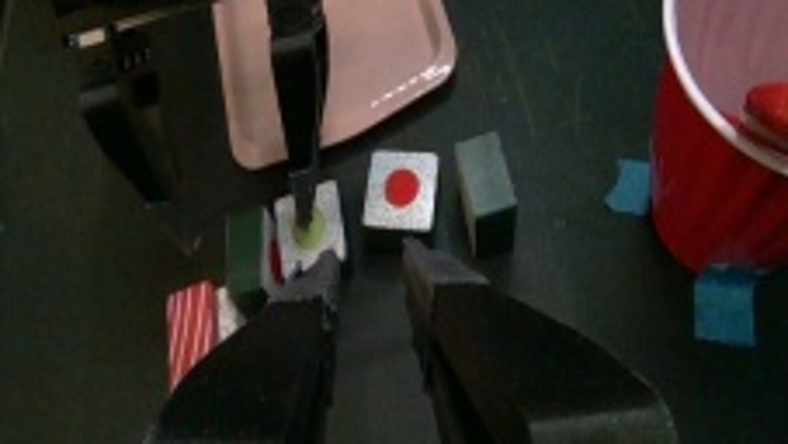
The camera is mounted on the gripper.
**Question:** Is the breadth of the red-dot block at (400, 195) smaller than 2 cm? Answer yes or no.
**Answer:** No

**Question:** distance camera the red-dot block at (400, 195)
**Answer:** Depth: 11.8 in.

